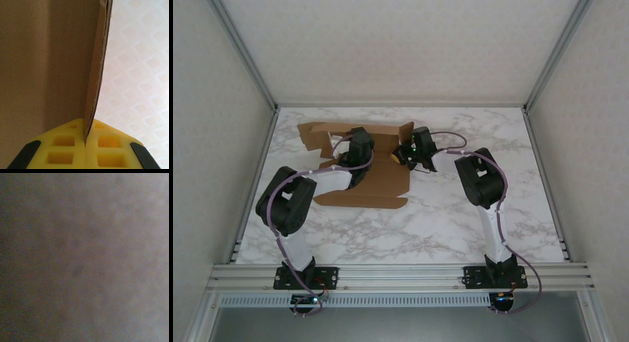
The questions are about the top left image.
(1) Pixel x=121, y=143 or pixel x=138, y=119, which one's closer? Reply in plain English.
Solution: Pixel x=121, y=143, I think.
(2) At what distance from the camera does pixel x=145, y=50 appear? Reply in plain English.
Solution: Its depth is about 13.1 inches.
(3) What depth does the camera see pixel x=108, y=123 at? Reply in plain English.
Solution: It's 16.7 inches away.
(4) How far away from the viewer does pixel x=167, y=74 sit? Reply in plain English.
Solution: Looks like 13.3 inches.
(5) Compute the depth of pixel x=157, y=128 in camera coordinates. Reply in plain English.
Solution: Roughly 15.2 inches from the viewpoint.
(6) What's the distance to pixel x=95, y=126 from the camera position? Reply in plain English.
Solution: About 3.2 inches.
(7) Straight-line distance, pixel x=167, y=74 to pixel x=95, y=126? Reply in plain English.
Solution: I'd say 12.9 inches.
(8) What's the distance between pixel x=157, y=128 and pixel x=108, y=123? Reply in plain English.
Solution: About 5.4 inches.
